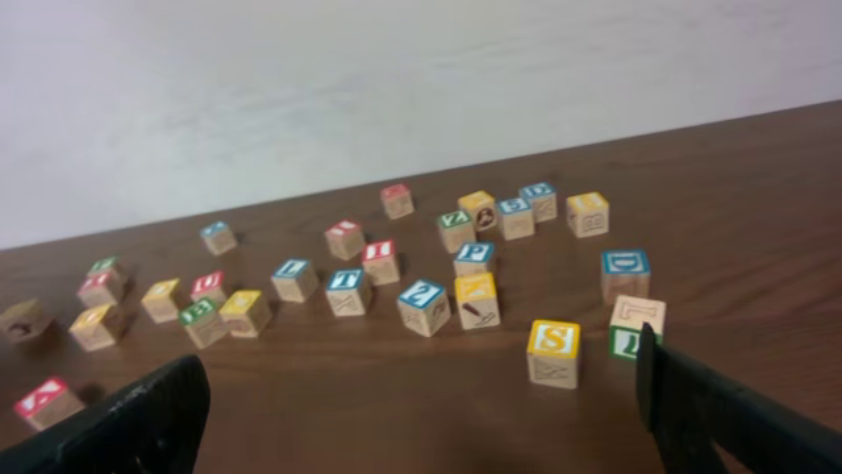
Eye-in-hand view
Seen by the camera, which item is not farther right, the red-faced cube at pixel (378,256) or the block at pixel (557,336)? the red-faced cube
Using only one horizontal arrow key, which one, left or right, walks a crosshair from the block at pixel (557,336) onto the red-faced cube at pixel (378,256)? left
